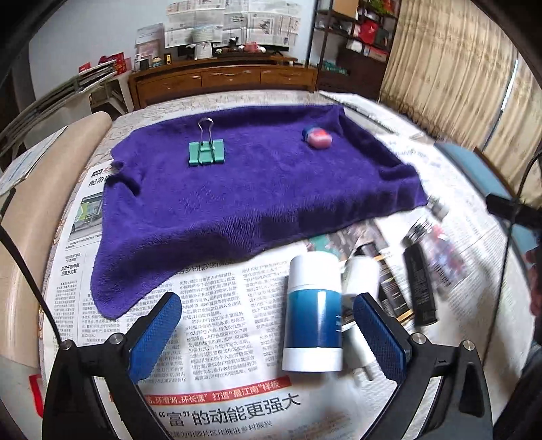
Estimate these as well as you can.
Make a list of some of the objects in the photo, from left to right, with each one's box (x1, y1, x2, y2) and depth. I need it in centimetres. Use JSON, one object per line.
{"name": "purple towel", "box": [91, 106, 427, 318], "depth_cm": 22.2}
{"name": "wooden cabinet", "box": [129, 55, 317, 109], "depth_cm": 128.6}
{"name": "green binder clip", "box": [189, 117, 225, 166], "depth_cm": 22.0}
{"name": "pink and blue eraser", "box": [302, 127, 332, 149], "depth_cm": 25.2}
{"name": "newspaper", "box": [318, 91, 425, 139], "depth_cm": 41.9}
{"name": "dark wooden shelf", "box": [319, 70, 350, 83], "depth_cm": 173.5}
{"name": "black tube", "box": [403, 243, 438, 326], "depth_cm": 13.1}

